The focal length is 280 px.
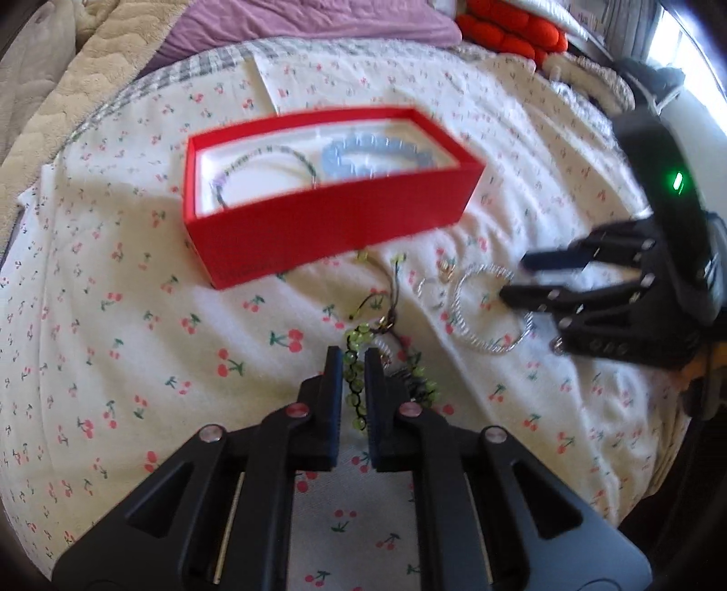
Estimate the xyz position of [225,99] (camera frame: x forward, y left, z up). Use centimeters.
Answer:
(23.8, 14.0, 20.9)

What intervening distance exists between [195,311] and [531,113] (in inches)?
21.74

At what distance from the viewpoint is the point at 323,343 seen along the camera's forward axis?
14.4cm

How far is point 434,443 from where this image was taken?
6.3cm

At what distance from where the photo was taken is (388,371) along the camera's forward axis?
0.471 ft

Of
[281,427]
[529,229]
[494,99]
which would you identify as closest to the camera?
[281,427]

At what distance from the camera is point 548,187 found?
0.24 metres

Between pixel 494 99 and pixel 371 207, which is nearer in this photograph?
pixel 371 207

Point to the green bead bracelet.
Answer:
(358,345)

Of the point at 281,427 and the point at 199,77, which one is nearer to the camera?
the point at 281,427

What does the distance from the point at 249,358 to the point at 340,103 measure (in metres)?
0.28

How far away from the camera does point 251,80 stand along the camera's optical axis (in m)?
0.25

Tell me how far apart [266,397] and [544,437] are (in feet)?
0.53

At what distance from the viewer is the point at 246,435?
0.07m

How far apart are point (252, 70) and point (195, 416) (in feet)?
1.15

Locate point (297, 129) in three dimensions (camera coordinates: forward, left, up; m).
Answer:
(0.175, 0.038, 0.112)

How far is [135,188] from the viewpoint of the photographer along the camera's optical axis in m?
0.16

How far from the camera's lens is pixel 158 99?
8.40 inches
